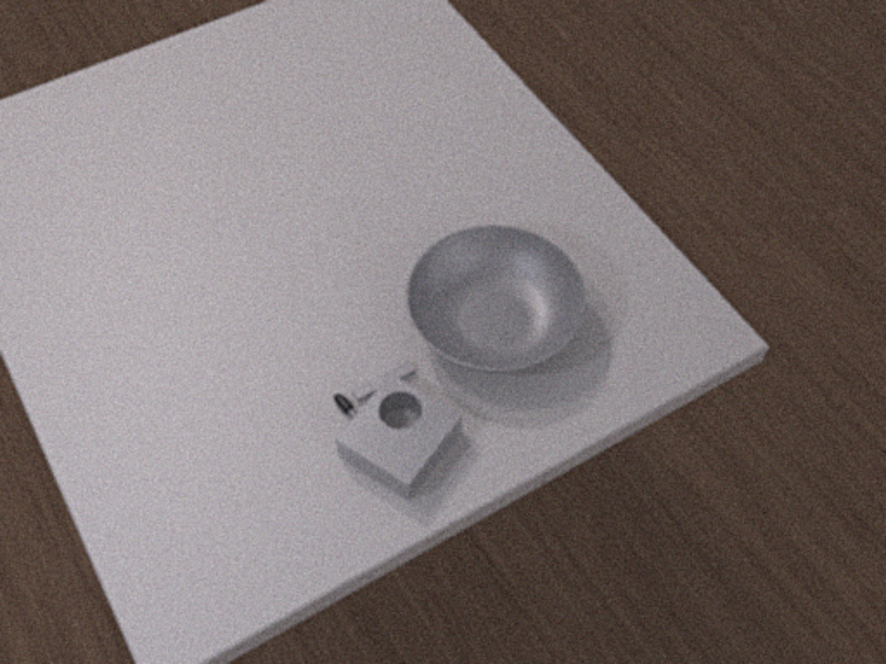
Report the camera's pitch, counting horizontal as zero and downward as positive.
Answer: 56°
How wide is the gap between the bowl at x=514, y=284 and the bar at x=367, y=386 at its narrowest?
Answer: 0.028 metres
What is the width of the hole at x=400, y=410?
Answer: 0.041 metres
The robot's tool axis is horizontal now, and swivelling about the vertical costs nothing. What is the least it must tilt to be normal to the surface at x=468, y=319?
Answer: 90°
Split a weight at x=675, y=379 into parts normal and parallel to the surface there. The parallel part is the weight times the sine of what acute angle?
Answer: 0°
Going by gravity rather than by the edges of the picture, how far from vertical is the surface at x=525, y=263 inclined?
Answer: 47°
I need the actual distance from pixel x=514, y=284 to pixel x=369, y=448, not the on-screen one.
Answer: 0.250 metres
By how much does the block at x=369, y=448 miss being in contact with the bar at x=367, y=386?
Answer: 0.005 metres
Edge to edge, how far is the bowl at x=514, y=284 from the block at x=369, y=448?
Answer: 0.038 metres
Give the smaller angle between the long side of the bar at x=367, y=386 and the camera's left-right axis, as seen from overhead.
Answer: 31°
